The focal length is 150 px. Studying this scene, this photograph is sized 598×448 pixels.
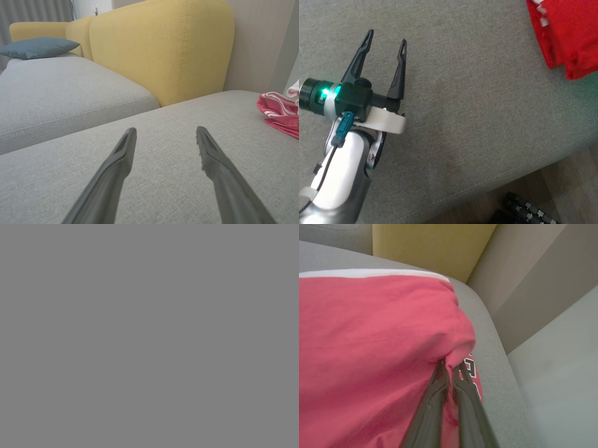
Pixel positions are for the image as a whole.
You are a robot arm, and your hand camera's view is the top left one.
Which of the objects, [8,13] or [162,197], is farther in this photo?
[8,13]

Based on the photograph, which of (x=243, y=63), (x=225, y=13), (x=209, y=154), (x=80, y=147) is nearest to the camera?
(x=209, y=154)

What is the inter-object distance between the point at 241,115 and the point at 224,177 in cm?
30.2

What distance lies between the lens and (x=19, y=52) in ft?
3.993

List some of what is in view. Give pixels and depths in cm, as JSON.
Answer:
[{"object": "yellow backrest", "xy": [159, 46], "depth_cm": 55.7}]

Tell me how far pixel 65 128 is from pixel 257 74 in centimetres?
70.2

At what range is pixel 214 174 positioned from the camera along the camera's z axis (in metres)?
0.072

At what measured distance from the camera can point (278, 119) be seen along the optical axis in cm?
26.1

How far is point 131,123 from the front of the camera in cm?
31.1

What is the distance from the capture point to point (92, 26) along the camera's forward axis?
3.959ft

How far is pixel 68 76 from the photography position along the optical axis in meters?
0.670

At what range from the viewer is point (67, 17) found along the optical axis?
2.964 m

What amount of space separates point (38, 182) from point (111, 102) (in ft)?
1.079

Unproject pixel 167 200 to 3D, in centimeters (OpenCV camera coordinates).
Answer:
(1.9, 9.1, 14.9)

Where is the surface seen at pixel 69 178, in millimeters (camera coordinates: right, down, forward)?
(-95, 80, 185)

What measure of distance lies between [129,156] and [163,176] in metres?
0.109

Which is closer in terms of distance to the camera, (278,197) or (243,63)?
(278,197)

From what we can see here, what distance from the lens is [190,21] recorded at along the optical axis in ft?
1.532
